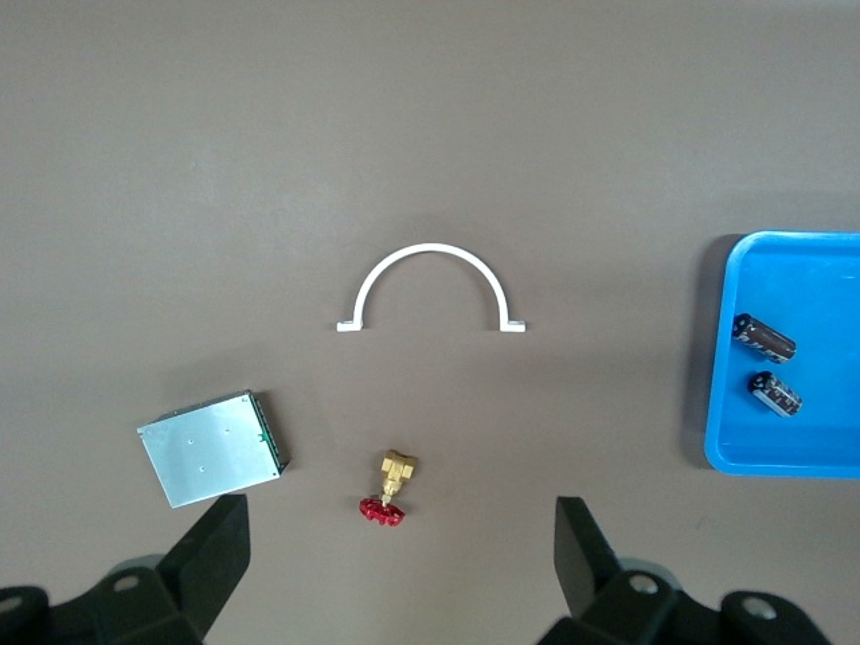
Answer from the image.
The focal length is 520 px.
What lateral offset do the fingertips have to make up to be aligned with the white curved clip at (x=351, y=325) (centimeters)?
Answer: 7.7 cm left, approximately.
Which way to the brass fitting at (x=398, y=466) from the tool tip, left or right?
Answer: I'm going with left.
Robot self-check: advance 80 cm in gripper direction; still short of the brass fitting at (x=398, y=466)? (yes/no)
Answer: no
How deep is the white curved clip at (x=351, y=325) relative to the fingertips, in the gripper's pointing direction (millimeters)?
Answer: Still 387 mm.
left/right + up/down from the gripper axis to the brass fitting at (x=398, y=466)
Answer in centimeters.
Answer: The gripper should go 3.0 cm left and 12.7 cm down.
